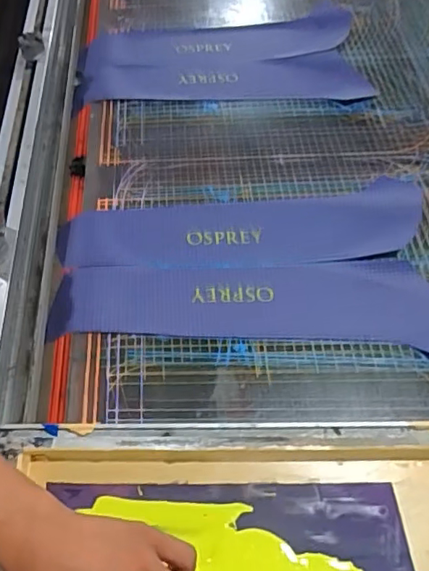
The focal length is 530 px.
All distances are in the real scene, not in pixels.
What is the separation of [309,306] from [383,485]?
0.619 ft

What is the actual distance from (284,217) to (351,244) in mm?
85

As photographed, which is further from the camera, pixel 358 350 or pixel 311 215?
pixel 311 215

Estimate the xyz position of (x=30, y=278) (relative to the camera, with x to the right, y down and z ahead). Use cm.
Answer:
(-22.1, -0.9, 61.3)

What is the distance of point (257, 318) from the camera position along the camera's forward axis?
0.611m

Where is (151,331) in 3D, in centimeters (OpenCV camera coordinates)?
(-7.2, 4.9, 59.1)

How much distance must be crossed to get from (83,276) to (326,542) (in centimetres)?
36.4

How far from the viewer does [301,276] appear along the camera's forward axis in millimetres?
642

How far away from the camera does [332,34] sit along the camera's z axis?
895 mm

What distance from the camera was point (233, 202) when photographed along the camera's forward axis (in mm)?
702

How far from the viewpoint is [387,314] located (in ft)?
2.039

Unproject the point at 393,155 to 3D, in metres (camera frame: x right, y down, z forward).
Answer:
(0.237, -0.182, 0.765)

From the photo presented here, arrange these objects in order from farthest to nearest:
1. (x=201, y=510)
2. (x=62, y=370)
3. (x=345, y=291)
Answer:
(x=345, y=291) → (x=62, y=370) → (x=201, y=510)

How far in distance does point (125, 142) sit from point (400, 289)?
0.412 m

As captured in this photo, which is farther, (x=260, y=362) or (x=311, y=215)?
(x=311, y=215)

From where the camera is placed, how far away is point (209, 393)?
564 mm

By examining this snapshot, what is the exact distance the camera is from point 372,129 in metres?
0.790

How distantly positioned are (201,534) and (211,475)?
5.1cm

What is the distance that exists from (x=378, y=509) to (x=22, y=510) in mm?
324

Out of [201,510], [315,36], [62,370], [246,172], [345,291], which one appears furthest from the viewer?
[315,36]

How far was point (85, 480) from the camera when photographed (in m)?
0.504

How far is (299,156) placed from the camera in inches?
29.51

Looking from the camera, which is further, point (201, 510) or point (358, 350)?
point (358, 350)
